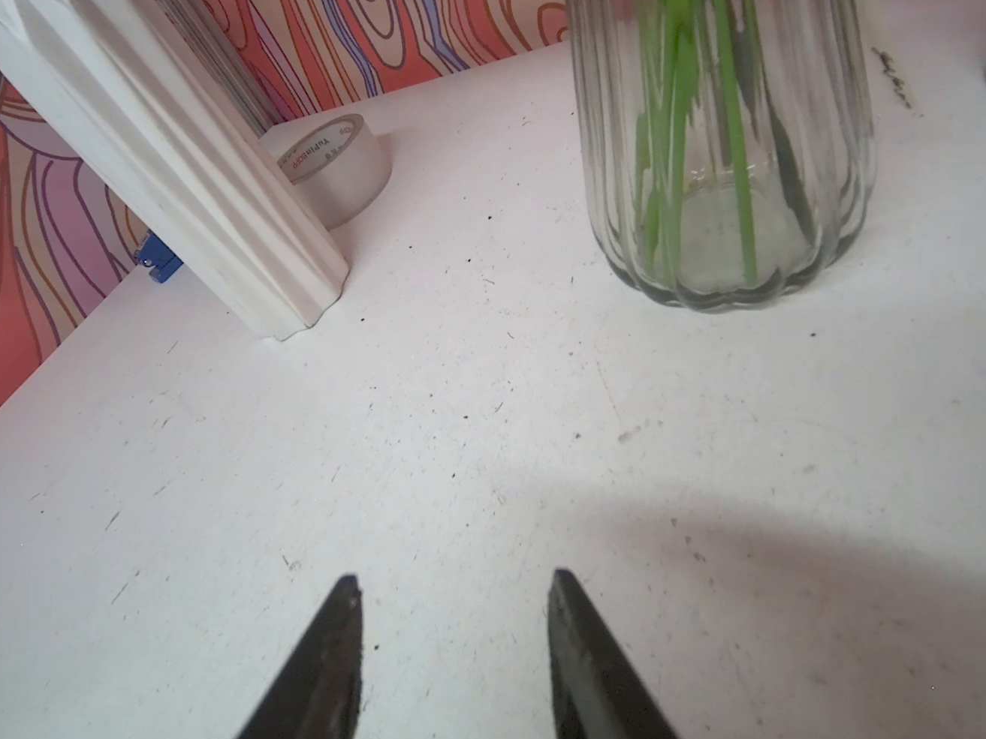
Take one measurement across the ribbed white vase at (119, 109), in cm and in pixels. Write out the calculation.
Real size ≈ 7.8 cm
Edges: (73, 150), (190, 49)
Size in pixels = √((190 - 73)² + (150 - 49)²) = 155 px
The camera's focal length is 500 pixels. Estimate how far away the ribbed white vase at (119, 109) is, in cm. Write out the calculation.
Depth = focal length · real size / size in pixels = 500 · 7.8 / 155 = 25.2 cm
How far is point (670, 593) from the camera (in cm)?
15.2
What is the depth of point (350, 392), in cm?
27.8
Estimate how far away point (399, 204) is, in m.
0.40
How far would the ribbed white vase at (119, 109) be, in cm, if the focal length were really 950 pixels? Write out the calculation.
Depth = focal length · real size / size in pixels = 950 · 7.8 / 155 = 47.8 cm
